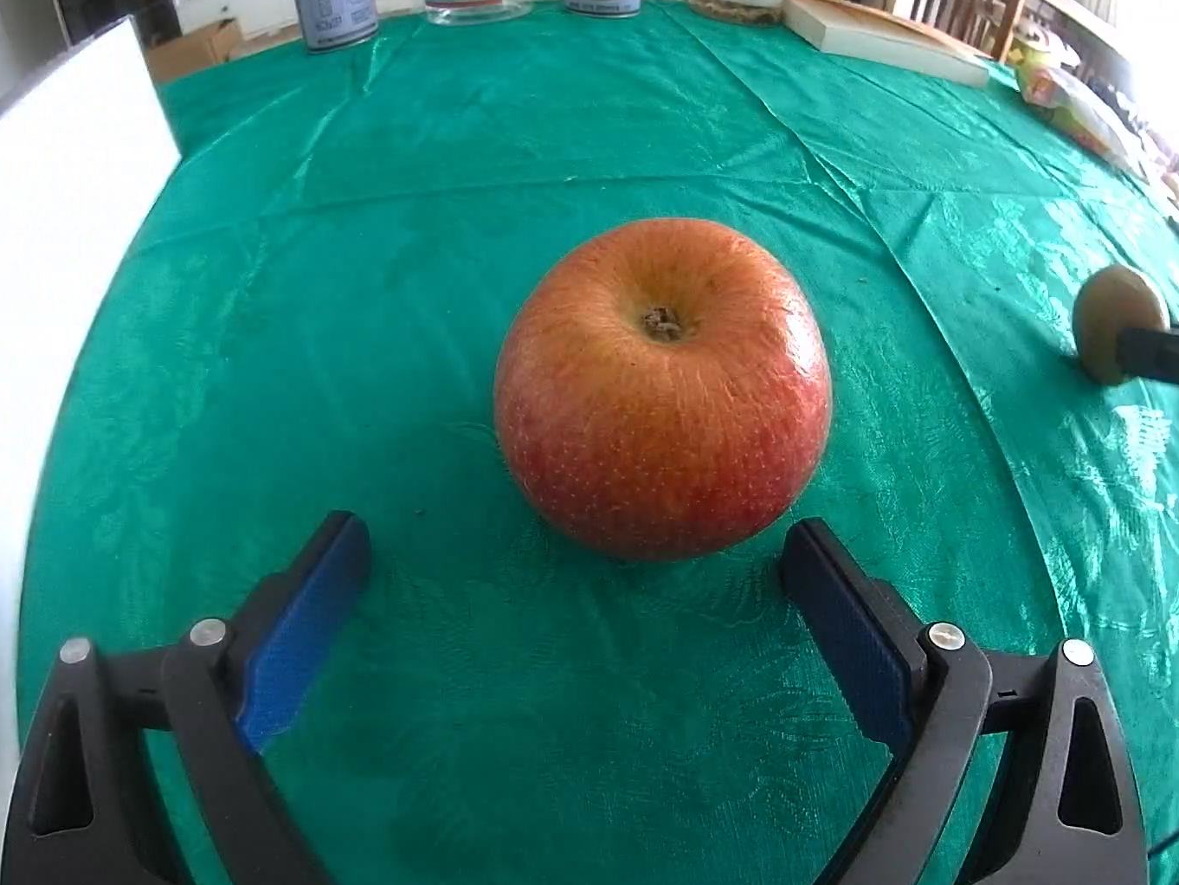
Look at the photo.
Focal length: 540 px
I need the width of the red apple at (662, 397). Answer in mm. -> 58 mm
